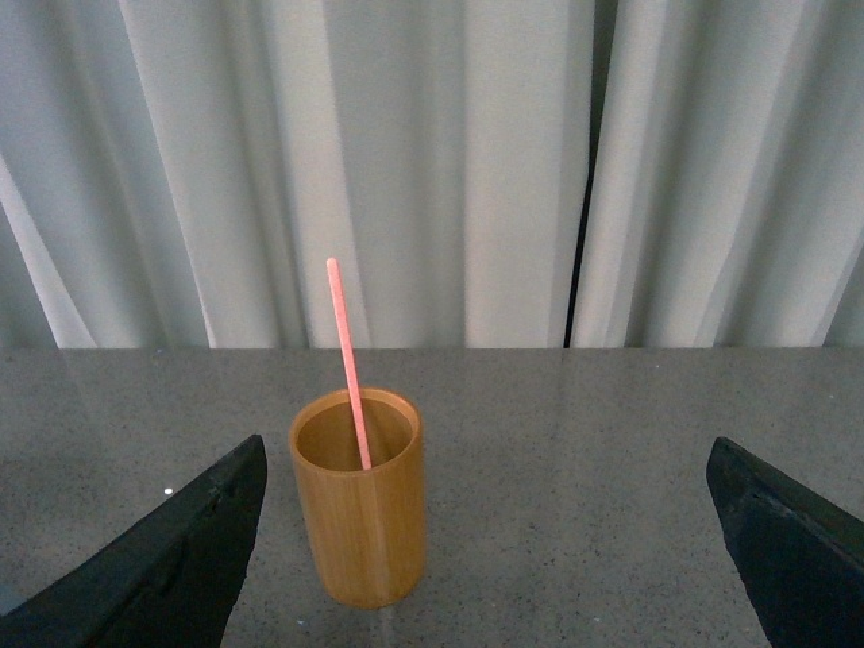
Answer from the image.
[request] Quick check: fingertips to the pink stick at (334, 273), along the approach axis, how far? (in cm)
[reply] 24.5 centimetres
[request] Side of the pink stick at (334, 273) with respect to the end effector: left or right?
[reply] left
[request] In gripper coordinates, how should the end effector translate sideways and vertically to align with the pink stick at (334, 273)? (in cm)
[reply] left: 7.3 centimetres, down: 7.3 centimetres
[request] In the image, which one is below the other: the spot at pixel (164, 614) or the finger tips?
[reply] the spot at pixel (164, 614)
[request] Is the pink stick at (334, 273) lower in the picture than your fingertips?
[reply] no
